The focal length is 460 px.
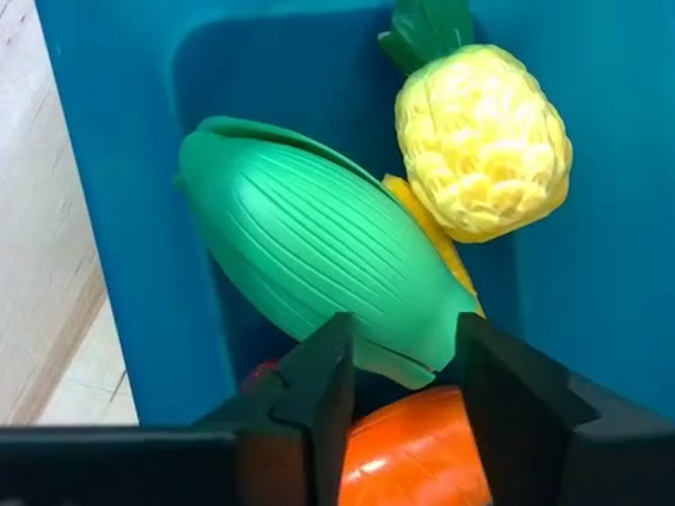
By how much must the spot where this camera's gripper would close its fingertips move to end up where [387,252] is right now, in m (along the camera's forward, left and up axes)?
(0.002, 0.006, 0.020)

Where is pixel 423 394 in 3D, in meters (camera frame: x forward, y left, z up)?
(0.144, -0.028, -0.045)

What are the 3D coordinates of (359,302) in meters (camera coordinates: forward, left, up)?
(0.108, -0.005, -0.012)

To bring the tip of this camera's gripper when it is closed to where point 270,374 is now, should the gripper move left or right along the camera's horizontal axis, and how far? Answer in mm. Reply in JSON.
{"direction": "left", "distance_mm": 29}

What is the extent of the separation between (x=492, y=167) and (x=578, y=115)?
36 mm

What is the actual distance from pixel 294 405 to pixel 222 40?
0.122m

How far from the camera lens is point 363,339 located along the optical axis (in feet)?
0.367

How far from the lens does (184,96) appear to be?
0.472 feet

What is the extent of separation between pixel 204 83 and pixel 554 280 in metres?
0.127

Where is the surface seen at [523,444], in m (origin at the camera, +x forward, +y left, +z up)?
(0.069, -0.029, -0.030)

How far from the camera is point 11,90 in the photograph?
5.44 inches

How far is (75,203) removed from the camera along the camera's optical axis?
14.3cm

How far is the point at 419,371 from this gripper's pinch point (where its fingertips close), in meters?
0.015

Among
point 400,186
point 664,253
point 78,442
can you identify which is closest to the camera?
point 78,442

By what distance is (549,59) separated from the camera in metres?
0.128

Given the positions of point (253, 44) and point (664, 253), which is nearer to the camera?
point (664, 253)

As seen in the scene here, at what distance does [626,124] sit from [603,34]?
0.078 ft

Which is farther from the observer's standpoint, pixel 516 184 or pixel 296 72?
pixel 296 72

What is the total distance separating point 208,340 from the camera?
5.60 inches

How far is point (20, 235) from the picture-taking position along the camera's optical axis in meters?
0.142

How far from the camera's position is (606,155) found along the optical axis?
0.116 m

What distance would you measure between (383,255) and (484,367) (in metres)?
0.037

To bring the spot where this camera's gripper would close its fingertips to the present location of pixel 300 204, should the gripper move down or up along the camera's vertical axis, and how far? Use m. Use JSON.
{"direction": "up", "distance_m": 0.031}

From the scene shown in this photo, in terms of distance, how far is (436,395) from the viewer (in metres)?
0.142

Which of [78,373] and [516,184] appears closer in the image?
[516,184]

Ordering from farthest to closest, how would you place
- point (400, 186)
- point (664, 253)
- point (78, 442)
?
point (400, 186) > point (664, 253) > point (78, 442)

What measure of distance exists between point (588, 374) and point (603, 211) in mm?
52
